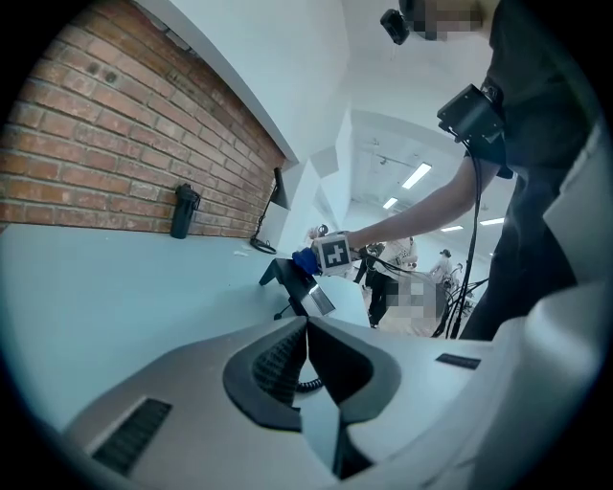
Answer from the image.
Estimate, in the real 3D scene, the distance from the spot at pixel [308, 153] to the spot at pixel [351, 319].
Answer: 44.5 in
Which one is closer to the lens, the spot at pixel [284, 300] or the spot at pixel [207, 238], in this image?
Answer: the spot at pixel [284, 300]
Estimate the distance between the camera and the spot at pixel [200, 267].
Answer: 14.1 in
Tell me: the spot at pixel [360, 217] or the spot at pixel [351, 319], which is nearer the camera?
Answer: the spot at pixel [351, 319]
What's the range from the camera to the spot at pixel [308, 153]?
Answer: 40.2 in
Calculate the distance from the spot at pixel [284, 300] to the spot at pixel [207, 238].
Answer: 20.5 in
